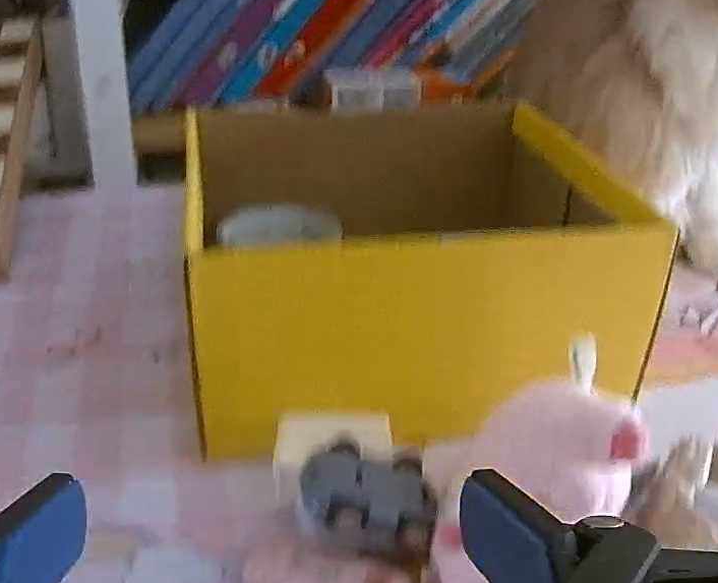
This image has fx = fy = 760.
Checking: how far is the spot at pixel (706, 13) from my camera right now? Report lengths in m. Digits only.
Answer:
0.455
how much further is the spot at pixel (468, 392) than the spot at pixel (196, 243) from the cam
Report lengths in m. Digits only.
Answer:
0.049
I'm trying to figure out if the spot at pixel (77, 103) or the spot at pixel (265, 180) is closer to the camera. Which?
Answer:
spot at pixel (265, 180)
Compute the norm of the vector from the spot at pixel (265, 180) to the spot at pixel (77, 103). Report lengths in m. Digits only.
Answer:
0.291
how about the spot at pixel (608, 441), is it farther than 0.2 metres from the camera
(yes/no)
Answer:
yes
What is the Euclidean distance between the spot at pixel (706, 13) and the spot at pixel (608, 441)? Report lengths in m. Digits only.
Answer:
0.328
